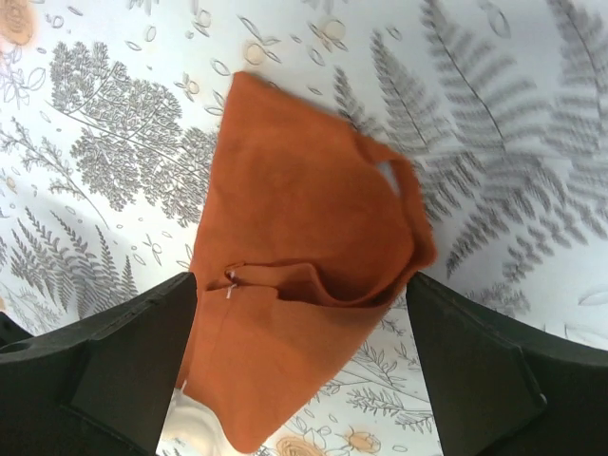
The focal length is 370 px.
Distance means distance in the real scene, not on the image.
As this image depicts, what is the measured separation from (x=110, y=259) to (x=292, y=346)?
14.0cm

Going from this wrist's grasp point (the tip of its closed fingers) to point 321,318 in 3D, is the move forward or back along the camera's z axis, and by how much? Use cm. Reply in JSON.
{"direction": "forward", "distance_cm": 2.4}

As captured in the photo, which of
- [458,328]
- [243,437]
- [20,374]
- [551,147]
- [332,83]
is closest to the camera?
[20,374]

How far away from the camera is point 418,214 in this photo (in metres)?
0.144

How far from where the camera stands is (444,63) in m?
0.122

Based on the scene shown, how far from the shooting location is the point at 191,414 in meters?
0.279

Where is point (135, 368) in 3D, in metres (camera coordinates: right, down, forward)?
(-0.043, 0.035, 0.095)

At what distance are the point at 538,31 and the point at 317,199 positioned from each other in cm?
9.1

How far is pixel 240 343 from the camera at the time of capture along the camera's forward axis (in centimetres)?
20.8

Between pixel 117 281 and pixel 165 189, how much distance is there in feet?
0.314

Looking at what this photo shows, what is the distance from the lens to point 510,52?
114 mm

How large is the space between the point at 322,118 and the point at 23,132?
0.668 feet

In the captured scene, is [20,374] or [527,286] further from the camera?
[527,286]

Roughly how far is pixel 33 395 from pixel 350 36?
133mm

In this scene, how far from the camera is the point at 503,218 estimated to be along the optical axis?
13.4 centimetres

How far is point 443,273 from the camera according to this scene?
0.500ft

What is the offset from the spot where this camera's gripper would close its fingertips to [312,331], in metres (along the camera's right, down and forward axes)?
(0.005, 0.029, 0.031)

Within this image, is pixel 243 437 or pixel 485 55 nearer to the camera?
pixel 485 55

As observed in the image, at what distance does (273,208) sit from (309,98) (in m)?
0.049

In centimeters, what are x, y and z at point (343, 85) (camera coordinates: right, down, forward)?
(1.5, -5.4, 13.9)

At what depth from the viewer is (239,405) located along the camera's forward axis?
23.1 cm

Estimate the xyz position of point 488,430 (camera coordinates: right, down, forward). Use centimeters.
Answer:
(4.1, 4.5, 8.3)

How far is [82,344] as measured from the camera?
0.248 feet

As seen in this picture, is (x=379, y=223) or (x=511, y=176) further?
(x=379, y=223)

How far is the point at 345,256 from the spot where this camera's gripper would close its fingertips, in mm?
24

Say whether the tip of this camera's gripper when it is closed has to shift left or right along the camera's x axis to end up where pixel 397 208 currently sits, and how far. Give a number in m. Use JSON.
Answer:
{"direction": "right", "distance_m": 0.037}

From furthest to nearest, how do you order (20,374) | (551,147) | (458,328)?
(551,147) > (458,328) > (20,374)
